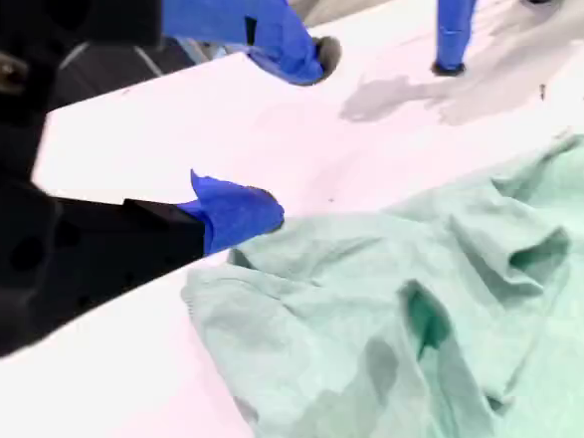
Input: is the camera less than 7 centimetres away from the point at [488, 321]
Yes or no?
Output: no
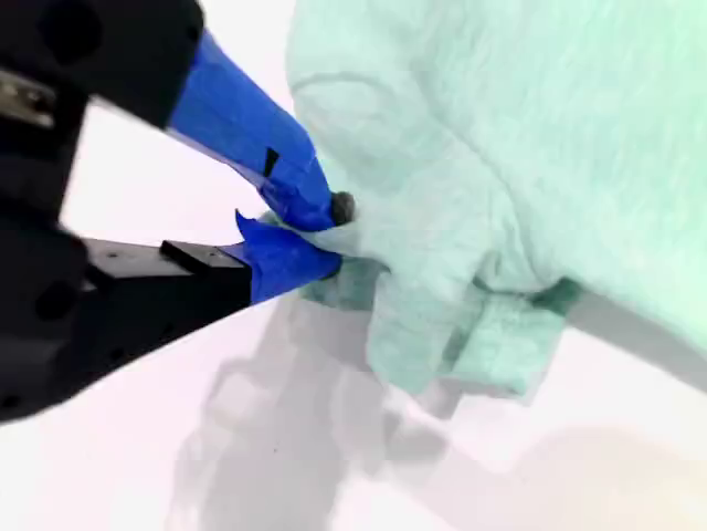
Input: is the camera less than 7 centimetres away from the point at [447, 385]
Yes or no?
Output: no
